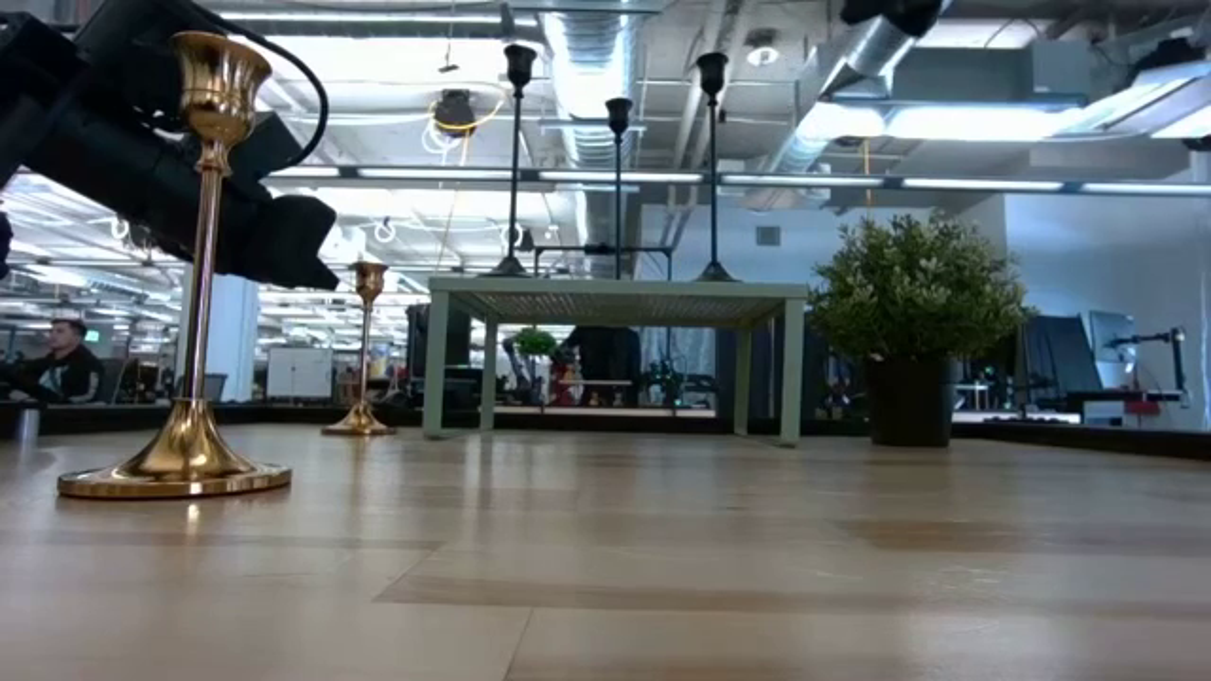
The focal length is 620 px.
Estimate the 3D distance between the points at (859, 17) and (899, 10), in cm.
10.7
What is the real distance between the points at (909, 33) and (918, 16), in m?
0.016
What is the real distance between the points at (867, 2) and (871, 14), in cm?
1.5
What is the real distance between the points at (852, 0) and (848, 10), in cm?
0.7
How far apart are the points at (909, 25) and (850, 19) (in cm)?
11.5
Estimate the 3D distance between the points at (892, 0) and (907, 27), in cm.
9.4
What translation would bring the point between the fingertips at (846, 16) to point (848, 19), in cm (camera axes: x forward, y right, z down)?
0.1, 0.2, 0.2
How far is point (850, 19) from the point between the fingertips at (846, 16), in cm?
0.4
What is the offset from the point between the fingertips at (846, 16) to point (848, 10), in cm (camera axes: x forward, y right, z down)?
-0.5, -0.1, -0.2
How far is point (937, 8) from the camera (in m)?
0.510
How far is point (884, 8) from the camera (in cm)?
46.6
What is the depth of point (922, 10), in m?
0.533
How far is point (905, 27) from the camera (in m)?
0.541
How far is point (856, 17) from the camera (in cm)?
46.4
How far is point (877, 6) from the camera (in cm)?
46.3
